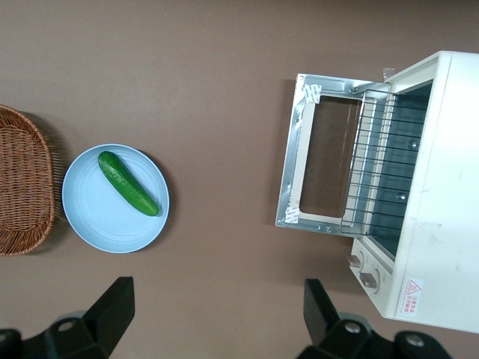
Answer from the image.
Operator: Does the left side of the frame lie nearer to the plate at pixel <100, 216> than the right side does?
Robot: yes
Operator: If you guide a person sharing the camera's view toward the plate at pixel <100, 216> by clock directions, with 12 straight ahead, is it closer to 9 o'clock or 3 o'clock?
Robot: 9 o'clock
